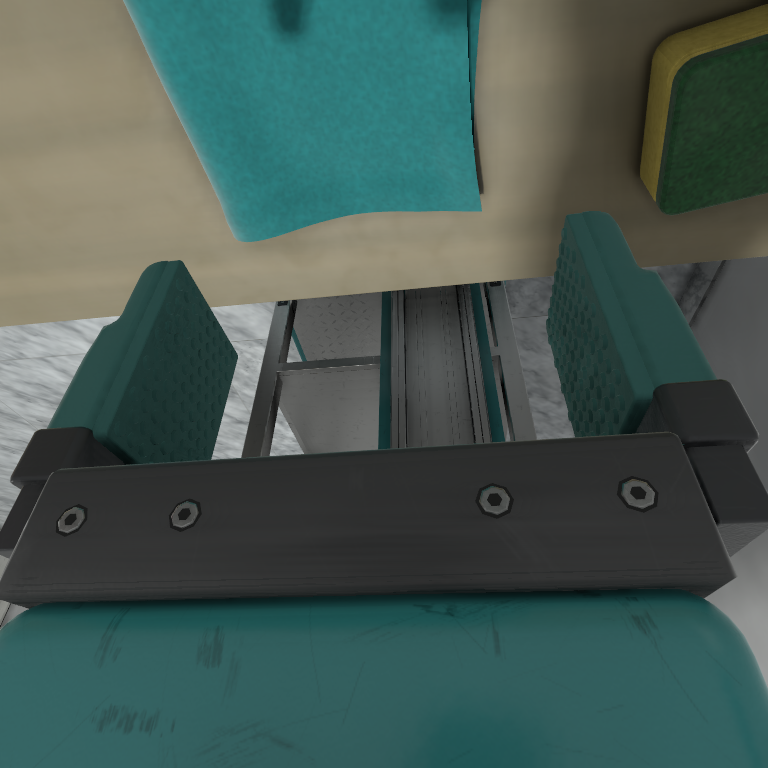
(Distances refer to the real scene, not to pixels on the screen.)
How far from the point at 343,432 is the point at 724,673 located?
1.13 metres

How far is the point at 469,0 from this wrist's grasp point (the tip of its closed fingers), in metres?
0.13

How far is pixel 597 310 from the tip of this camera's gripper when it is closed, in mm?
58

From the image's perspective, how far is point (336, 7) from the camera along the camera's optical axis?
0.582 feet

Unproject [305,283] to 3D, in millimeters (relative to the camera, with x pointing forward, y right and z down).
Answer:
(294, -48, -62)

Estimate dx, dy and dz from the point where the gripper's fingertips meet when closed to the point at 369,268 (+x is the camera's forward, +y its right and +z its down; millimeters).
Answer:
(155, -7, -45)

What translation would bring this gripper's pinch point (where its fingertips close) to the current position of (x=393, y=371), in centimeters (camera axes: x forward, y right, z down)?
(77.0, 2.0, 0.0)

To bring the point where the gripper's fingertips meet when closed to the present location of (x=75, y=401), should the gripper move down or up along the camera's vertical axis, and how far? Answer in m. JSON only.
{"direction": "down", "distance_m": 0.027}

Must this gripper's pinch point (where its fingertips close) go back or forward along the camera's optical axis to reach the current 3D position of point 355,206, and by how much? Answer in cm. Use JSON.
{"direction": "forward", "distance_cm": 11.0}

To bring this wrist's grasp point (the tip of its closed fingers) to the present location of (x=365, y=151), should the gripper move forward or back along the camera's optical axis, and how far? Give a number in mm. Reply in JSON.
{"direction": "forward", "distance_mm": 91}

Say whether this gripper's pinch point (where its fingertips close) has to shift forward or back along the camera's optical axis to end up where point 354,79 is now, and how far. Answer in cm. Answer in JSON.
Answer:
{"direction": "forward", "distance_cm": 6.7}

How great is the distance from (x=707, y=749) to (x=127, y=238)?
1.013 ft

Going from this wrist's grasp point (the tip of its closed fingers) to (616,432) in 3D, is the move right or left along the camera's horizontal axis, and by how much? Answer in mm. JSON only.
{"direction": "right", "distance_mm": 44}

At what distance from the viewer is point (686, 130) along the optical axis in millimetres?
189

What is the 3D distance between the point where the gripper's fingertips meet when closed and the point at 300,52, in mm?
127

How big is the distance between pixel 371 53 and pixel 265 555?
19.9cm

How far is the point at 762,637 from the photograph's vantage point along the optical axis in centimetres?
109.3

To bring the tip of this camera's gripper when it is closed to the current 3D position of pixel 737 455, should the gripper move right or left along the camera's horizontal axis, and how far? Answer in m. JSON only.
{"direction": "right", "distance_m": 0.053}

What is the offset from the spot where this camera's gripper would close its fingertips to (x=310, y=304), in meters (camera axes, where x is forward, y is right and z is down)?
(1.047, -0.179, -0.172)

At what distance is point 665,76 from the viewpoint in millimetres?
186
